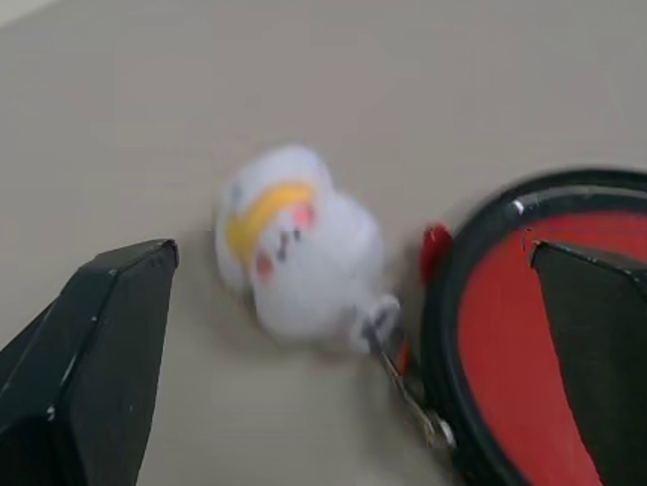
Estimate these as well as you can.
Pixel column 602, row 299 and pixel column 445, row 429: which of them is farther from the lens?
pixel column 445, row 429
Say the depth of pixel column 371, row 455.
18.3 centimetres
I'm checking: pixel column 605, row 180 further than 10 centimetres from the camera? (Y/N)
Y
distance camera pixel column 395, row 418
19.1 centimetres
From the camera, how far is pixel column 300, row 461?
18.0 centimetres
